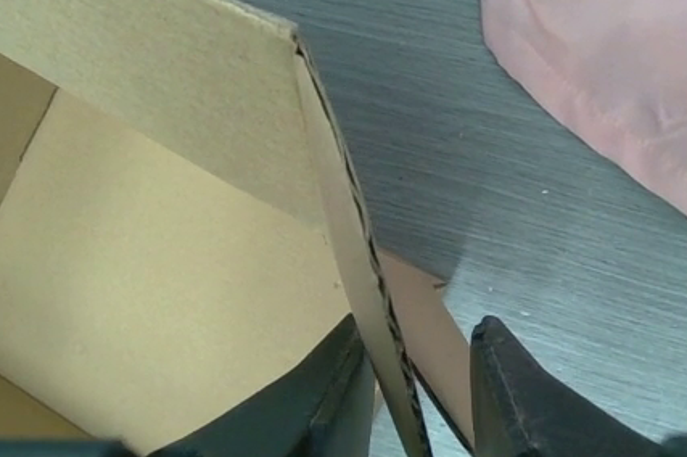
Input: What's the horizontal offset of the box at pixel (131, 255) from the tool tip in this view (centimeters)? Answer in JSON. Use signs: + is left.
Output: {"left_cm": 16.8}
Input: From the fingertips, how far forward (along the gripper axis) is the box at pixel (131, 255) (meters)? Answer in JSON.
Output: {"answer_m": 0.167}
